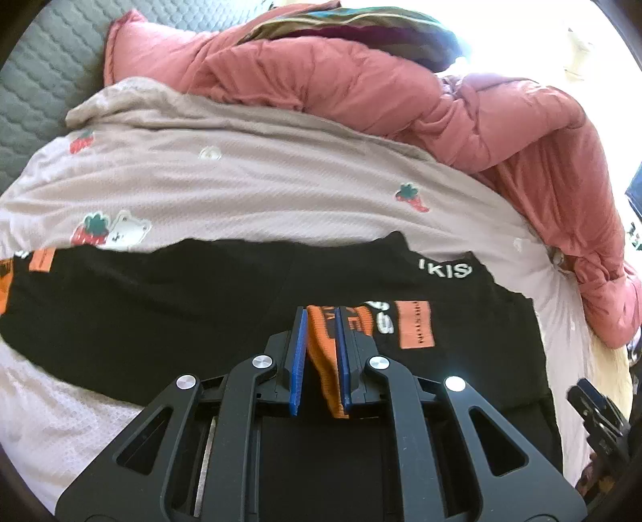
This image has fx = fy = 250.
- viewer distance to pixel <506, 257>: 35.3 centimetres
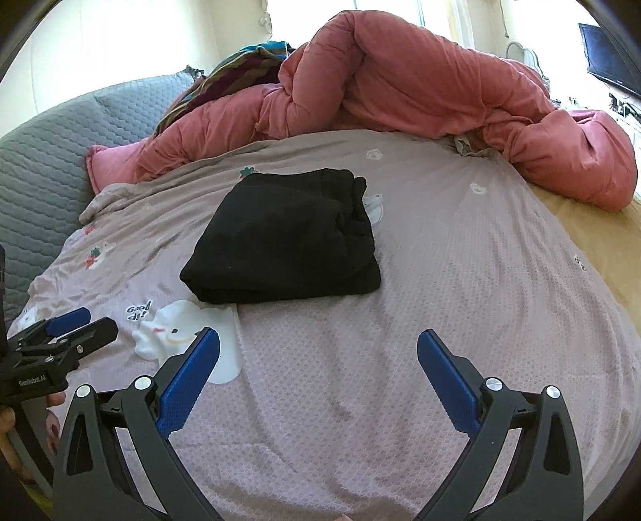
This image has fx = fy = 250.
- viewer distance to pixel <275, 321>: 21.6 centimetres
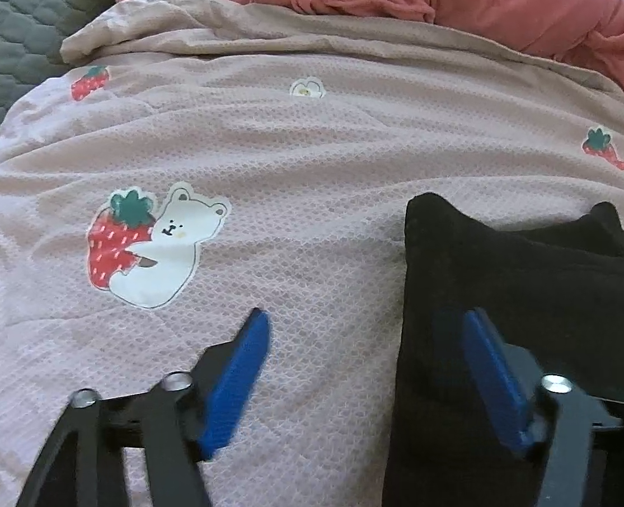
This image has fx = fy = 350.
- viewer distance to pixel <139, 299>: 18.0 centimetres
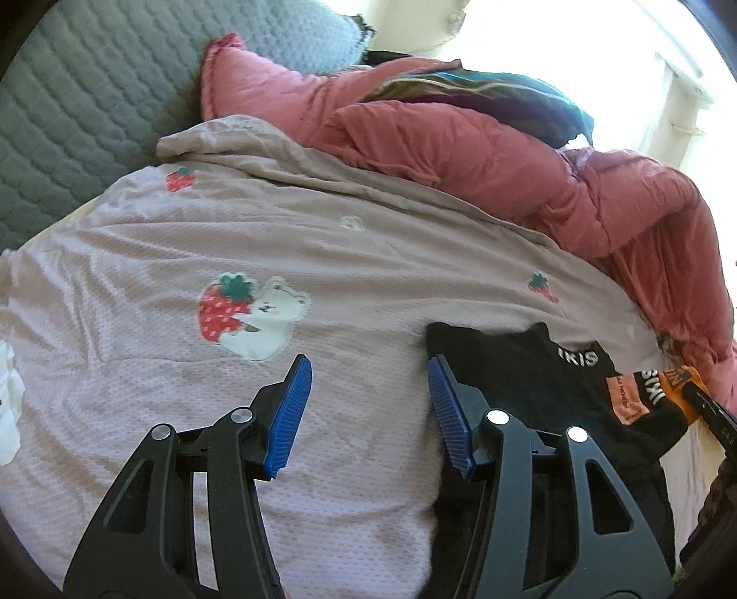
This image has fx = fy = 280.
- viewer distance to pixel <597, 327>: 36.2 centimetres
